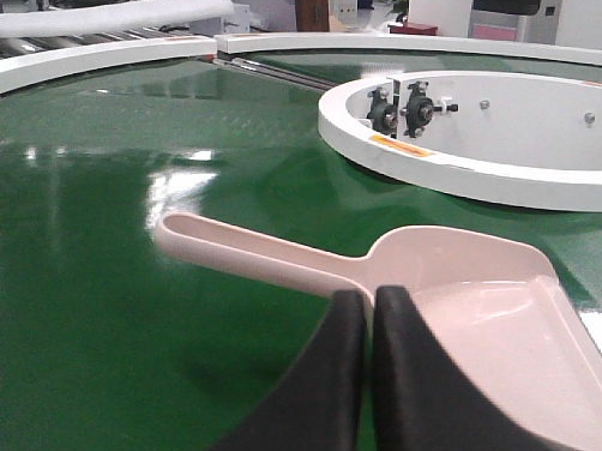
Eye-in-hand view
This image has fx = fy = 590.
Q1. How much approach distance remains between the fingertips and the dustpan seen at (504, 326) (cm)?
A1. It's 24.9 centimetres.

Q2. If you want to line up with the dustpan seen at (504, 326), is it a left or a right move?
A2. Right, I think.

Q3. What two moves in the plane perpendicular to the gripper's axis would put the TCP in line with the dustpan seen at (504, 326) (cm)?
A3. It's 10.1 centimetres to the right and 18.1 centimetres down in the gripper's frame.

